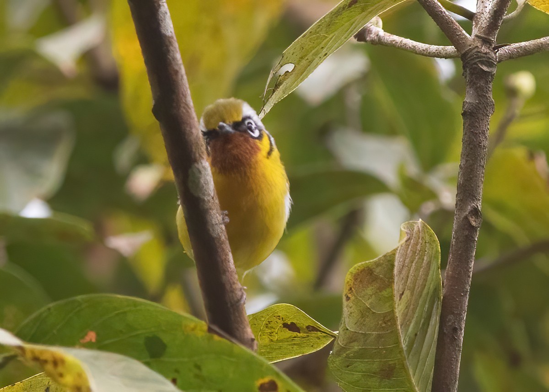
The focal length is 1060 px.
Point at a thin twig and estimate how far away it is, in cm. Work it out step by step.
Location: (403, 43)
Edge pixels: (357, 32), (459, 55)
Size in pixels = sqrt((459 - 357)^2 + (55 - 32)^2) = 105 px
Actual size ≈ 5.0 cm
Distance from the camera = focal length * actual size / size in pixels = 1060 * 5.0 / 105 = 50.5 cm
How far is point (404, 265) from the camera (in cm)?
50.3
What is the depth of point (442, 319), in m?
0.497
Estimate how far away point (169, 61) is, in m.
0.465
